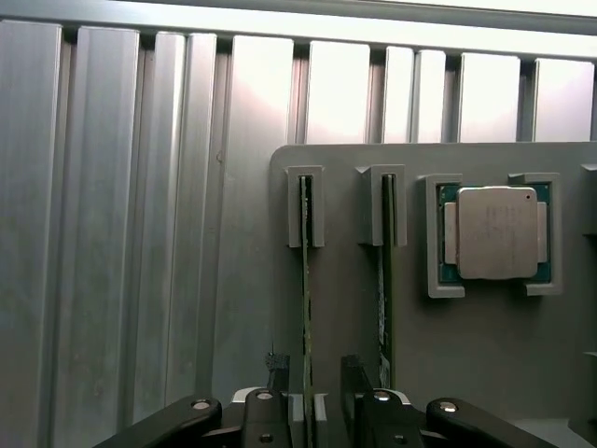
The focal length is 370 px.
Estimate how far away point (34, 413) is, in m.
0.19
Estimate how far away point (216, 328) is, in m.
0.19
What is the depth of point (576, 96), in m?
0.19
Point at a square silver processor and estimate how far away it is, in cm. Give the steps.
Pixel: (498, 245)
Edges: (498, 187), (498, 279)
Size in pixels = 279 - 187 = 92 px
Actual size ~ 4.3 cm
Depth = focal length * actual size / size in pixels = 370 * 4.3 / 92 = 17.3 cm
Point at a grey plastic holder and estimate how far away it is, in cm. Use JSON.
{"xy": [371, 175], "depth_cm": 16.2}
